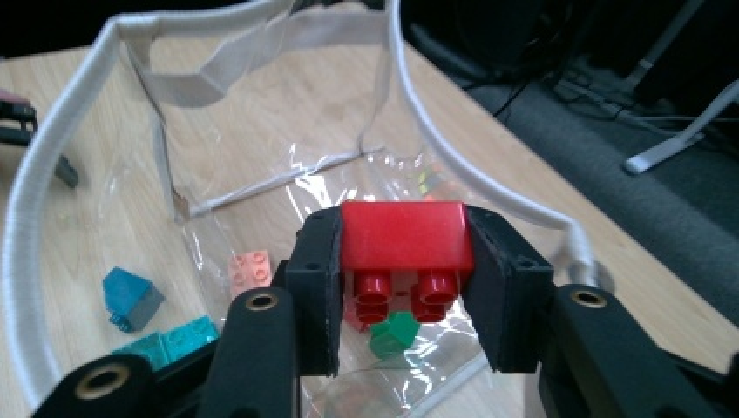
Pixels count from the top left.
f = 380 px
[request] Distance of the green block at (396, 335) from the lens in cm?
[reply] 28.6
[request] For this image, is the camera closer to the red two-stud brick at (405, 234) or not, when compared with the point at (718, 331)? Answer yes or no.
[reply] yes
[request] What's the distance to the point at (405, 143) from the camera position in cm?
[reply] 43.2
[request] Give an estimate of the distance between the point at (361, 333) and the point at (718, 331). [cm]
[reply] 33.4
[request] Would you say the point at (565, 357) or the point at (495, 147) is farther from the camera?
[reply] point at (495, 147)
[request] Taking depth into account, what's the distance between the green block at (396, 335) and the red two-stud brick at (405, 234) in cm?
[reply] 21.8
